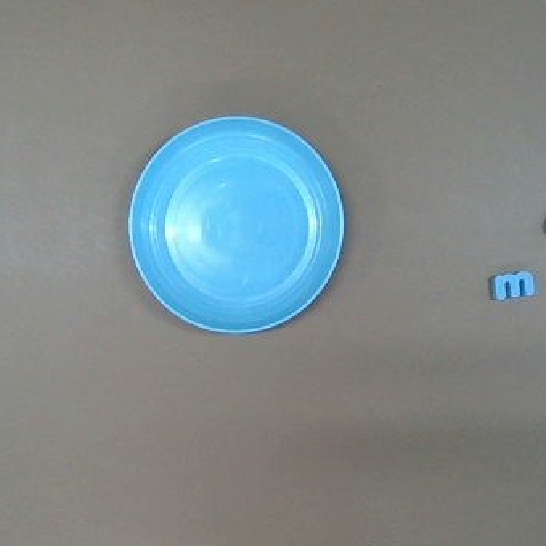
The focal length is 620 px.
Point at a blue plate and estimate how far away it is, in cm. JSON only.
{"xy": [236, 224], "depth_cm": 59.2}
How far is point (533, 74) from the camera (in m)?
0.582
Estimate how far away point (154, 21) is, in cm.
58.4
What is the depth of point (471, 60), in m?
0.582
